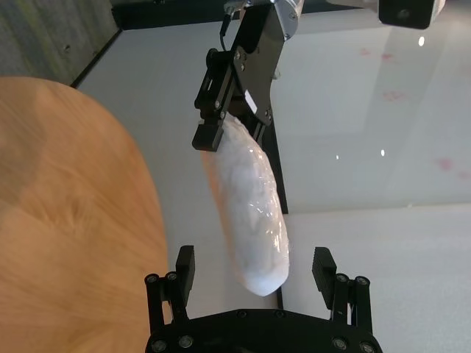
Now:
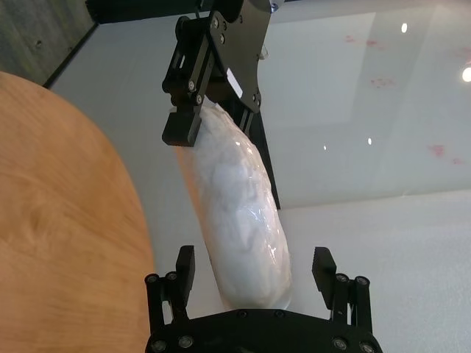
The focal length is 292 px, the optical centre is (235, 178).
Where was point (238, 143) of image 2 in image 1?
[251, 151]
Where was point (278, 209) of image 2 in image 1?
[285, 212]
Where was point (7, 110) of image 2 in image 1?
[59, 114]
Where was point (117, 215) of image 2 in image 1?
[138, 210]
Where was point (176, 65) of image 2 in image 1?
[206, 88]
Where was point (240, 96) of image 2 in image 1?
[254, 112]
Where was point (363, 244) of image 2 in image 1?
[366, 250]
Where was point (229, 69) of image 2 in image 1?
[247, 90]
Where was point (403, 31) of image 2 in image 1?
[420, 45]
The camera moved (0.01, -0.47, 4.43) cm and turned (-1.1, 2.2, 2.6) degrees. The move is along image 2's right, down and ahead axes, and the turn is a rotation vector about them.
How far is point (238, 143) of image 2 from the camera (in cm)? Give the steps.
In image 1: (251, 151)
Lens distortion: small
With the camera's turn undone = (251, 151) rotated by (1.1, -2.2, -2.6) degrees = (238, 145)
Parallax in y = 145 − 143 = 2 px, too small to triangulate
Depth ≈ 16.0 cm
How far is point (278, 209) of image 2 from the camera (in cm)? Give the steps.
In image 1: (285, 212)
Lens distortion: small
With the camera's turn undone = (285, 212) rotated by (1.1, -2.2, -2.6) degrees = (275, 204)
Parallax in y = 204 − 209 = -5 px, too small to triangulate
Depth ≈ 78.2 cm
